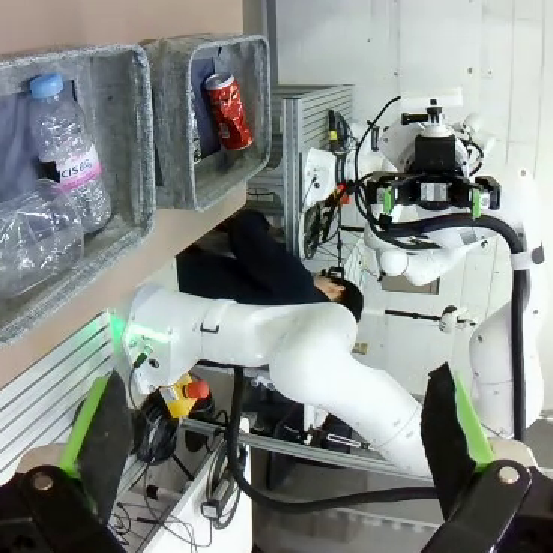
[request] Is pulling the bottle located at 62,135 to the left in the photo a way to move it away from the red can located at 221,87? Return JSON.
[reply] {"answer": "yes"}
[request] A helper must lay a rope straight from the camera to one object. Which requires the shortest rope, the red can located at 221,87 or the bottle located at 62,135? Return JSON.
[reply] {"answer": "the bottle"}
[request] To set a cup down as far from the bottle located at 62,135 as possible, which side of the image should it go on, right or left? Return JSON.
[reply] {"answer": "right"}
[request] If the pink label located at 78,170 and the red can located at 221,87 swapped places, would the pink label located at 78,170 end up closer to the camera than it is now? Return JSON.
[reply] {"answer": "no"}
